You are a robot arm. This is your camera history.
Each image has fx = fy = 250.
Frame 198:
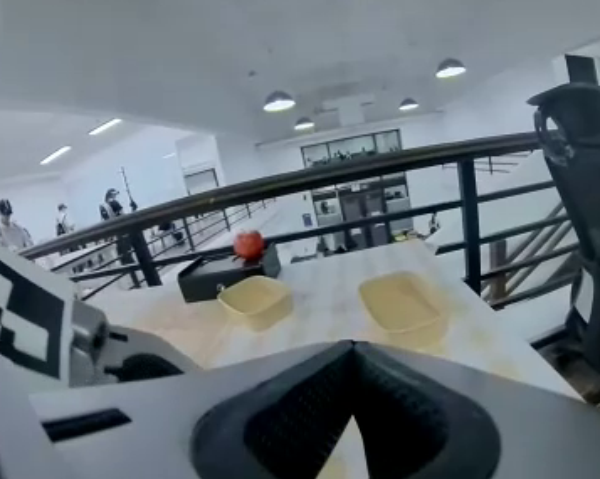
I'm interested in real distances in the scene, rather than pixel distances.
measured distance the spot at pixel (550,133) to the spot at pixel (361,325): 0.64 m
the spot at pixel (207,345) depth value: 0.46 m
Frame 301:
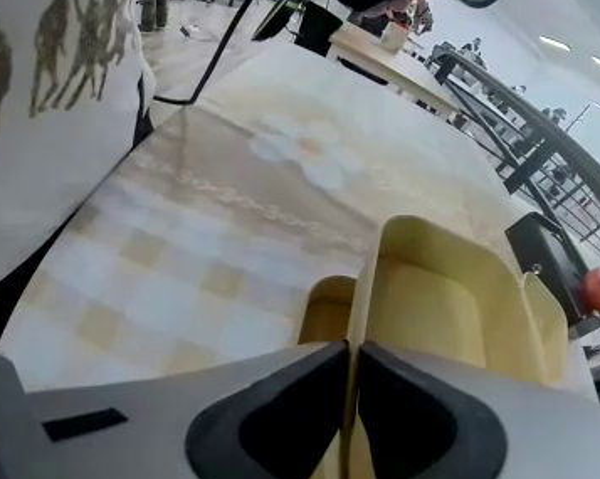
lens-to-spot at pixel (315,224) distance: 0.28 m
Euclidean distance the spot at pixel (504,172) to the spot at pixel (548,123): 2.13 m
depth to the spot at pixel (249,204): 0.27 m
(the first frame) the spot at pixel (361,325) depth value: 0.41 m
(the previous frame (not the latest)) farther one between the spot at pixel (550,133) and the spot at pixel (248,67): The spot at pixel (248,67)
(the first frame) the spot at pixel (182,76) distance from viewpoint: 3.38 m
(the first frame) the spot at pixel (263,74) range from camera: 4.49 m
